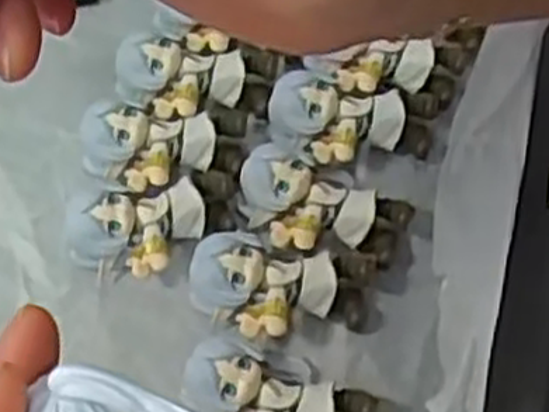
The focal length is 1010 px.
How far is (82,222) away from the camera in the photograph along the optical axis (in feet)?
1.18

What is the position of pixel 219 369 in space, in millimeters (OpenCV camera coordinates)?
(-18, 54, 342)

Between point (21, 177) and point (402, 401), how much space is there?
0.16 m

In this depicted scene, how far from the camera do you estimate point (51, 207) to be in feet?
1.27

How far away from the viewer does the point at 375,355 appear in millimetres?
375

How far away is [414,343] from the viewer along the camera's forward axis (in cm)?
37.9

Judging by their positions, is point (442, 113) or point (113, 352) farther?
point (442, 113)

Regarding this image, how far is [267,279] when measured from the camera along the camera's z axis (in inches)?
14.39

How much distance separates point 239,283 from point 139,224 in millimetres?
42

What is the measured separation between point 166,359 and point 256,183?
7.1cm

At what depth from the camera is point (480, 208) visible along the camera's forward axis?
341 millimetres

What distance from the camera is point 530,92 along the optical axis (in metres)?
0.35

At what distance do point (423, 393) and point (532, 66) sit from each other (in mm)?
119

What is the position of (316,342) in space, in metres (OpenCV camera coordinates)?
(0.015, 0.049, 0.376)

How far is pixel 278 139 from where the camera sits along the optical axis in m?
0.40

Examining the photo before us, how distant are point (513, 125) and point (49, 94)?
0.577 feet

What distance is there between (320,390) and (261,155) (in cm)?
8.7

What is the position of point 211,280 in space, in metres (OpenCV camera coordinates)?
(-0.022, 0.026, 0.356)

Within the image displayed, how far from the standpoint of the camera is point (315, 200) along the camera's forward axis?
14.84 inches
